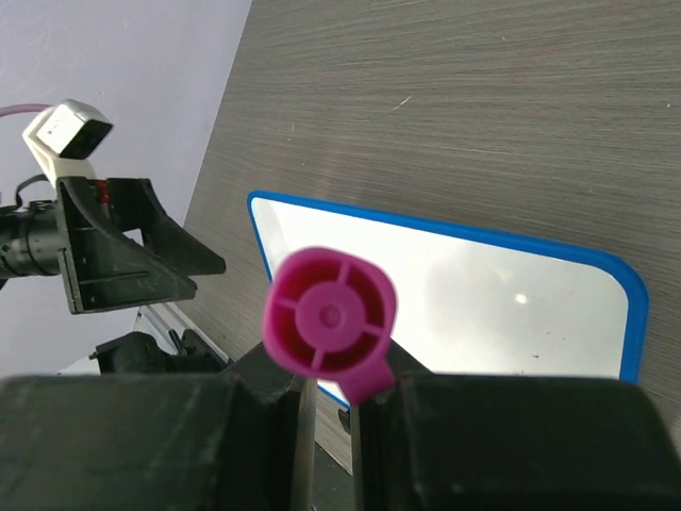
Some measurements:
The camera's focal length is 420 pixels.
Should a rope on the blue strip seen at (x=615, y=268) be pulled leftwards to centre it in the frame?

Yes

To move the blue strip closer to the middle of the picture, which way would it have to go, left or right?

Left

